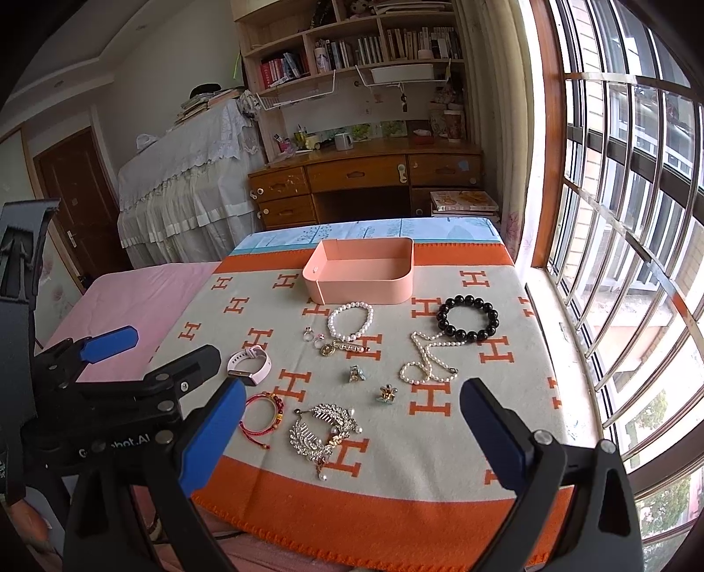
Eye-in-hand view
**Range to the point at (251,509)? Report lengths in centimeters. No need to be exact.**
Maybe 21 cm.

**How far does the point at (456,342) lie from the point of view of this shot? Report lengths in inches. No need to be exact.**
About 13 in from the camera.

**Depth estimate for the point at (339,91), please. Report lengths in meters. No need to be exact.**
Roughly 1.29 m.

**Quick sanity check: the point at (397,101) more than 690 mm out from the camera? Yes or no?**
Yes.

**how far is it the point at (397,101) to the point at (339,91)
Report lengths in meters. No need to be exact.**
I get 0.36 m.

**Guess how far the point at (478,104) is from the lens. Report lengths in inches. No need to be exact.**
It's 35 in away.

